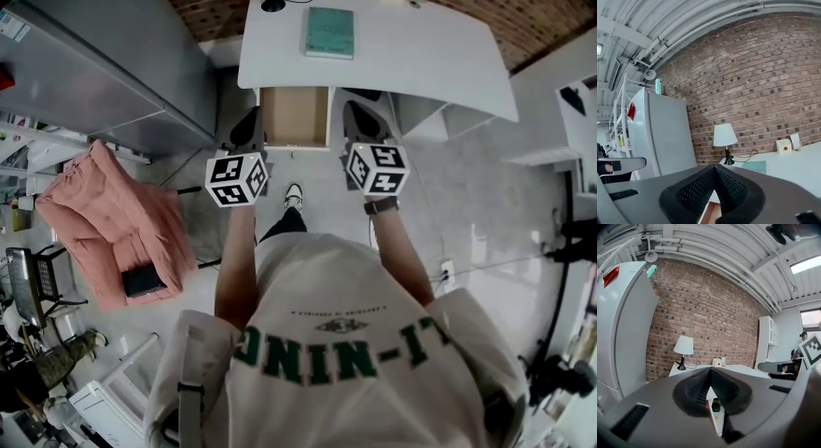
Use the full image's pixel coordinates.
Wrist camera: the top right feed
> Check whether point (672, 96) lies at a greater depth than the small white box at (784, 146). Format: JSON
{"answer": true}
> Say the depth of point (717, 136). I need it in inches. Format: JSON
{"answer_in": 26.3}
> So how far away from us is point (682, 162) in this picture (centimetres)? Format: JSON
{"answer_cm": 78.6}
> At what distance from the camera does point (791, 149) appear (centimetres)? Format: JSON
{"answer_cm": 52.4}
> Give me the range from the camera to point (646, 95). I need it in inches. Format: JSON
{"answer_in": 25.0}
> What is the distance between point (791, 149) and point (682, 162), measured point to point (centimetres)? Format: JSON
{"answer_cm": 106.1}
